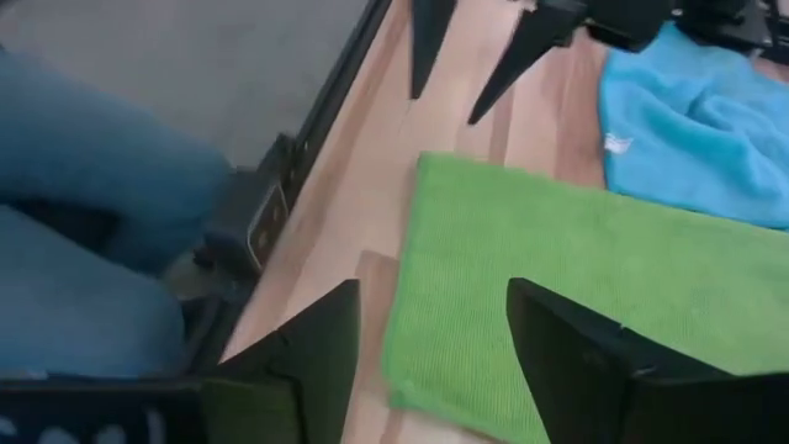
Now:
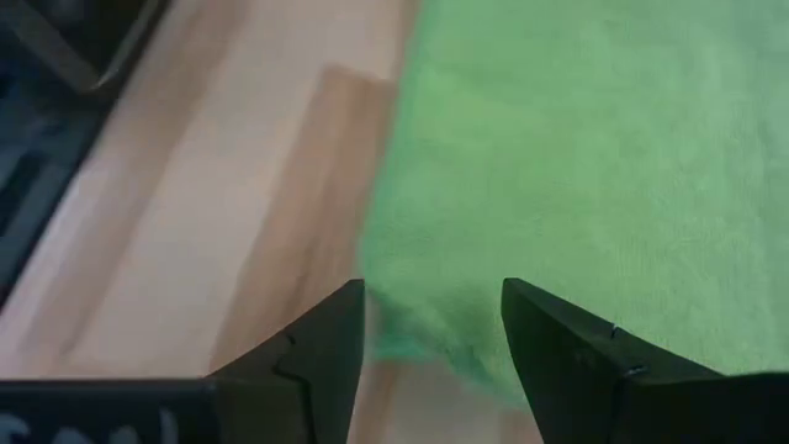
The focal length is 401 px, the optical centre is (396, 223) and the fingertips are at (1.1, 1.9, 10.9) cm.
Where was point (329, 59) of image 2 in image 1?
[364, 247]
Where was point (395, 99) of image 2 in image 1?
[399, 268]
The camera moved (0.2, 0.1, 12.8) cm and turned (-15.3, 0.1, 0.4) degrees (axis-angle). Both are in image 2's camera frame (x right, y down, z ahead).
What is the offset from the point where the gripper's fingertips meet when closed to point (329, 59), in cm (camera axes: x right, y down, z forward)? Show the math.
Match in image 1: (364, 247)
Lens distortion: small
With the camera's turn undone = (364, 247) rotated by (15.3, -0.1, -0.4) degrees = (362, 139)
Disparity in y = 139 − 59 = 80 px
Pixels from centre = 139 − 223 = -84 px
Depth = (focal length × move down − pixels from centre × move ahead) ÷ disparity = (401 × 0.1 − (-84) × 12.8) ÷ 80 = (40.1 − (-1075.2)) ÷ 80 = 1115.3 ÷ 80 = 13.9 cm
Right of the camera = (x − centre x) × depth ÷ focal length = (329 − 396) × 13.9 ÷ 401 = -2.3 cm
Down from the camera = (y − centre y) × depth ÷ focal length = (59 − 223) × 13.9 ÷ 401 = -5.7 cm
From the fingertips = (right, down, depth) − fingertips = (-2.3, -5.7, 13.9) − (1.1, 1.9, 10.9) = (-3.4, -7.6, 3.0) cm
Between the fingers? no
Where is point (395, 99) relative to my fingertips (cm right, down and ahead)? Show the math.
Match in image 1: (399, 268)
Lens distortion: small
With the camera's turn undone = (399, 268) rotated by (15.3, -0.1, -0.4) degrees = (398, 160)
Disparity in y = 160 − 99 = 61 px
Pixels from centre = 160 − 223 = -63 px
Depth = (focal length × move down − pixels from centre × move ahead) ÷ disparity = (401 × 0.1 − (-63) × 12.8) ÷ 61 = (40.1 − (-806.4)) ÷ 61 = 846.5 ÷ 61 = 13.9 cm
Right of the camera = (x − centre x) × depth ÷ focal length = (395 − 396) × 13.9 ÷ 401 = 0.0 cm
Down from the camera = (y − centre y) × depth ÷ focal length = (99 − 223) × 13.9 ÷ 401 = -4.3 cm
From the fingertips = (right, down, depth) − fingertips = (0.0, -4.3, 13.9) − (1.1, 1.9, 10.9) = (-1.1, -6.2, 3.0) cm
Between the fingers? no
